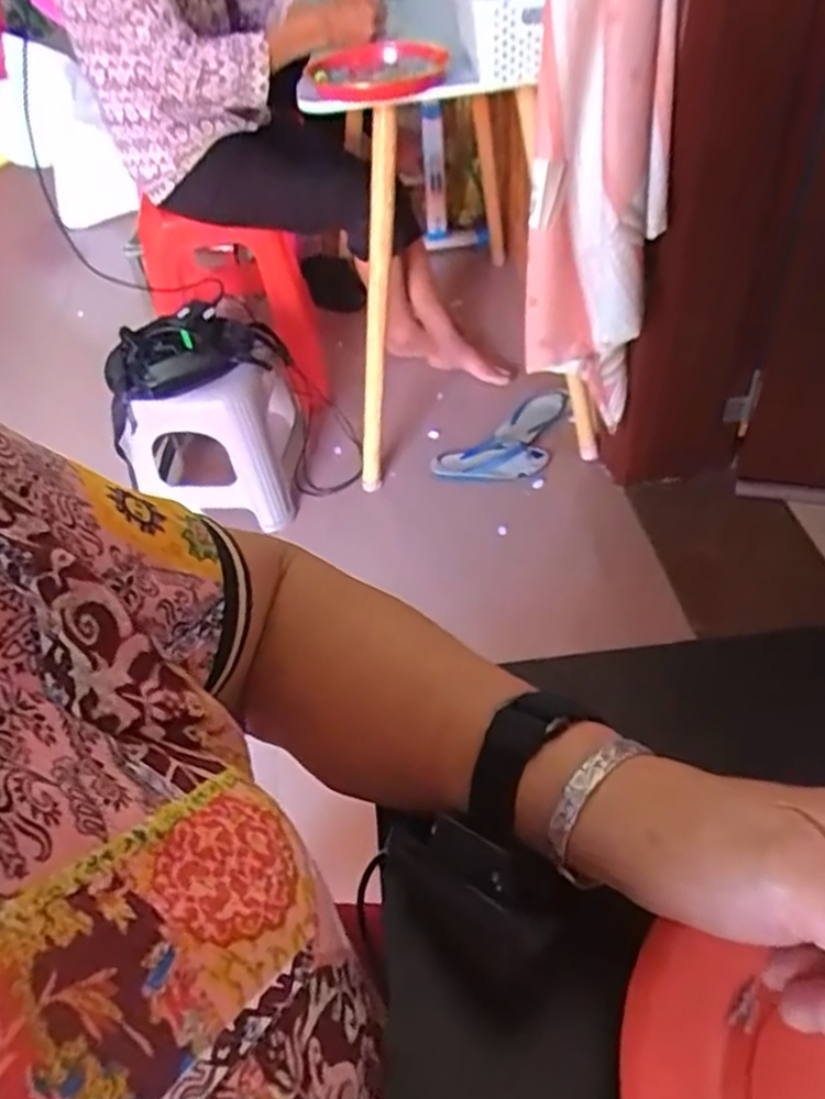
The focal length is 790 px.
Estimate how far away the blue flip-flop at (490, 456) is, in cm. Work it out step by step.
Endpoints: (433, 460), (550, 459)
Physical span ~ 25.1 cm
Span in the image = sqrt((550 - 433)**2 + (460 - 459)**2) = 117 px
Distance = focal length * physical span / span in the image = 790 * 25.1 / 117 = 169.5 cm
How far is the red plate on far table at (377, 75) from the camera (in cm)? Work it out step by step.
Endpoints: (314, 87), (449, 55)
Physical span ~ 21.0 cm
Span in the image = sqrt((449 - 314)**2 + (87 - 55)**2) = 139 px
Distance = focal length * physical span / span in the image = 790 * 21.0 / 139 = 119.4 cm
